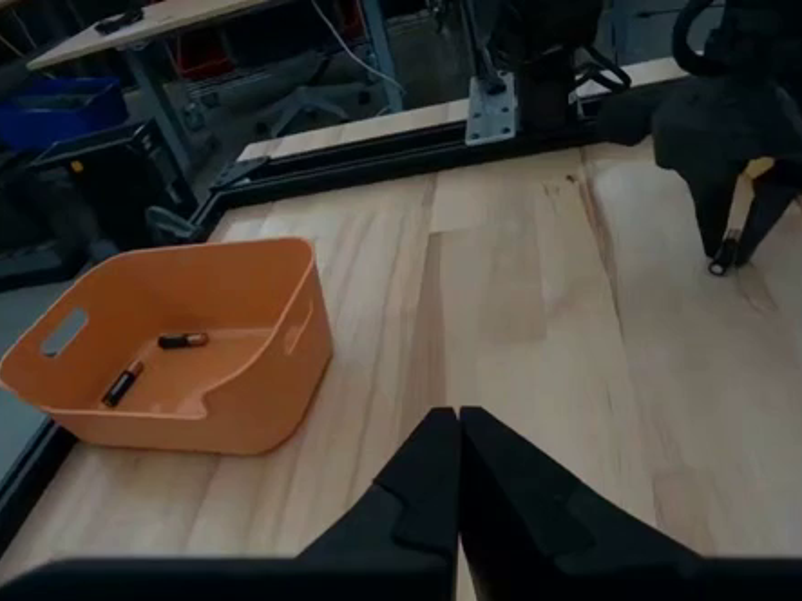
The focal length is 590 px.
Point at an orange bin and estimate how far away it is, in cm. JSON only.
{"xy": [219, 395], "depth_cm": 31.6}
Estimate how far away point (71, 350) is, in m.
0.43
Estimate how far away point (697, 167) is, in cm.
32.1
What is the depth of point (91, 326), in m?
0.45
